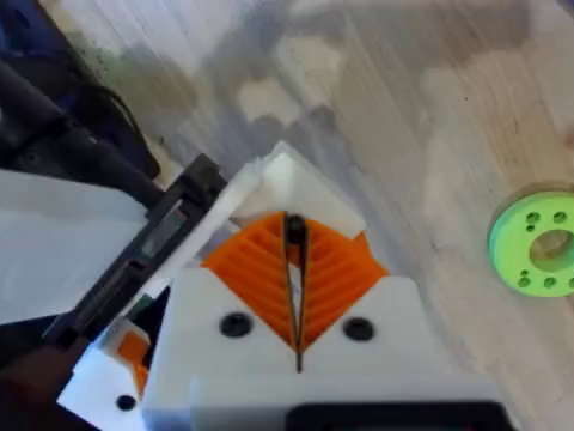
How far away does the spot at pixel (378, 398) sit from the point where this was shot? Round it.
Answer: Approximately 0.10 m.
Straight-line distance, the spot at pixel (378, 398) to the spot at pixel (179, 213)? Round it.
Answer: Approximately 0.11 m.
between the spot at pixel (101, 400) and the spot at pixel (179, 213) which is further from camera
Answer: The spot at pixel (101, 400).
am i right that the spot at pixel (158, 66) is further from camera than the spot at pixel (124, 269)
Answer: Yes.
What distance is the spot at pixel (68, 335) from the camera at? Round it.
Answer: Approximately 0.20 m.
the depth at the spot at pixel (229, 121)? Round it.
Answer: Approximately 0.36 m.
